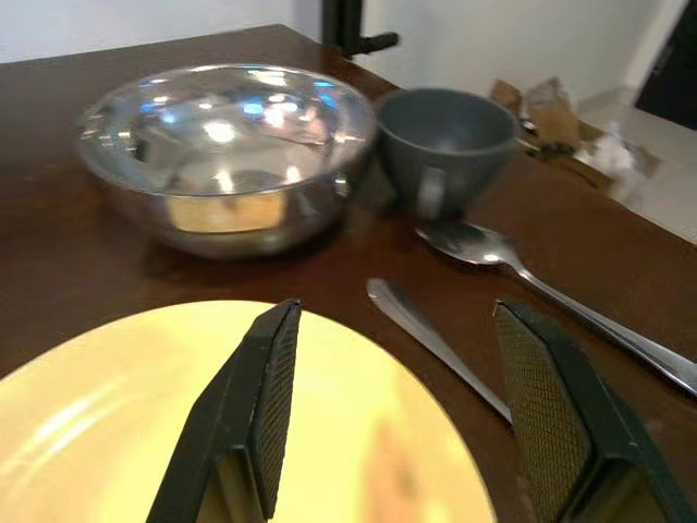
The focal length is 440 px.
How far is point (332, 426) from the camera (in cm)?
17.4
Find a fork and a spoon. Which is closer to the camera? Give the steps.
Fork: pixel (436, 343), depth ≈ 21.3 cm
Spoon: pixel (545, 289), depth ≈ 24.0 cm
Comparison: 21.3 < 24.0
Closer: fork
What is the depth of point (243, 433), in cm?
6.8
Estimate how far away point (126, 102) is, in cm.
26.7
